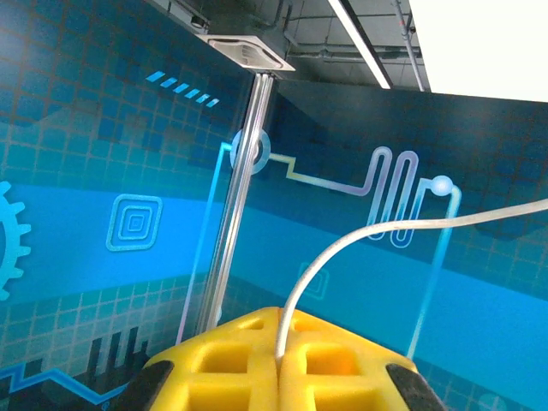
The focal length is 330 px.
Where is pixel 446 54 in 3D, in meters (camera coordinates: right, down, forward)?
(1.366, -1.192, 2.611)

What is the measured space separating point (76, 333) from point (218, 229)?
0.39 meters

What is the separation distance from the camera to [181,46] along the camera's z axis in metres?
0.65

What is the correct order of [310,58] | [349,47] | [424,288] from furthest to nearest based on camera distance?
[310,58] > [349,47] > [424,288]

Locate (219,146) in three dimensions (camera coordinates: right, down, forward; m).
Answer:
(-0.132, -0.141, 0.811)

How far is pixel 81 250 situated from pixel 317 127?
55.4cm

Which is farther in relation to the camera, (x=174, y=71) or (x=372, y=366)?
(x=174, y=71)

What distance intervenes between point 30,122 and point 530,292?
849 mm

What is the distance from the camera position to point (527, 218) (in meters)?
0.58

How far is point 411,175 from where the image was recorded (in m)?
0.68

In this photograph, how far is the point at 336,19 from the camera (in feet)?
11.47

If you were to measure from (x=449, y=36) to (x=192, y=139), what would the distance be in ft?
7.95

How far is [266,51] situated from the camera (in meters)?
3.56

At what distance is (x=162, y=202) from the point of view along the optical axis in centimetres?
70.6

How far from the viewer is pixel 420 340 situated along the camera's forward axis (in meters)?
0.67

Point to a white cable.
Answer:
(377, 230)

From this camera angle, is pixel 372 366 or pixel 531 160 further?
pixel 531 160

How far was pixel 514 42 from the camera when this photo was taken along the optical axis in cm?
226.4
